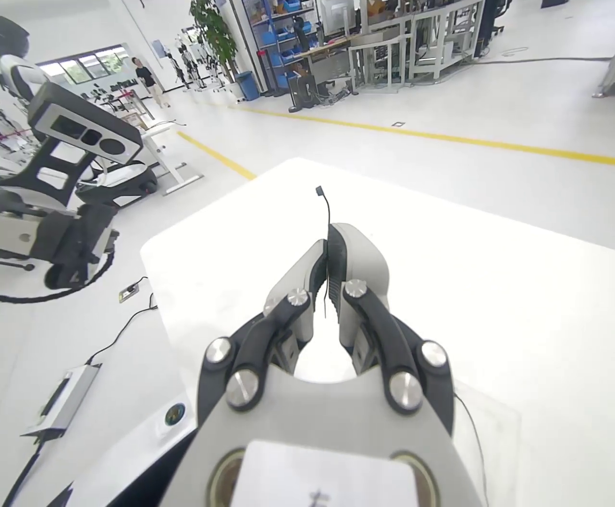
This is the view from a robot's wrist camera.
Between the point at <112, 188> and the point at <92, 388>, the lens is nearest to the point at <92, 388>.
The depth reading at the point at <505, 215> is 1.24 metres.
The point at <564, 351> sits 0.26 metres from the camera.
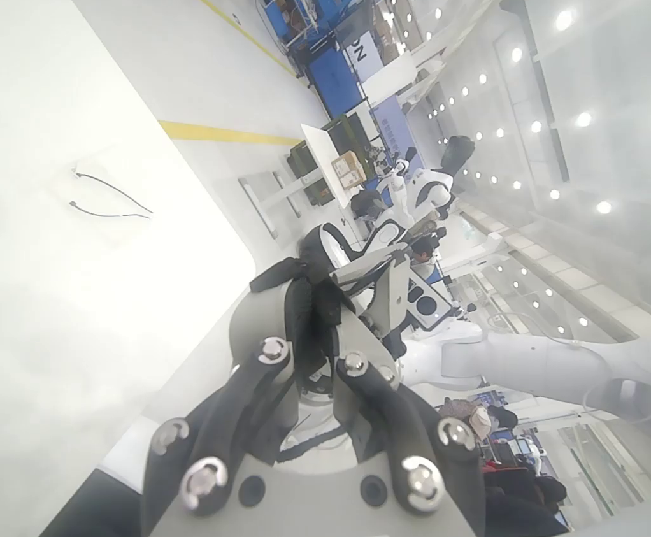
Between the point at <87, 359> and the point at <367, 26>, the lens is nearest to the point at <87, 359>.
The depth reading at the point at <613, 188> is 4.56 metres.
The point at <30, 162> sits 0.32 metres from the camera.
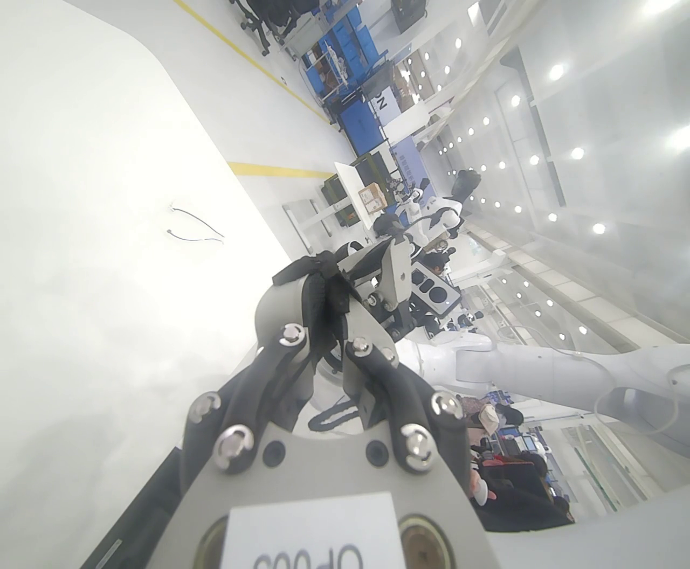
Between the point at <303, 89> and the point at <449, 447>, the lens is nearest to the point at <449, 447>.
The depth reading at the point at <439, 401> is 0.07 metres.
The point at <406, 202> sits 2.16 metres from the camera.
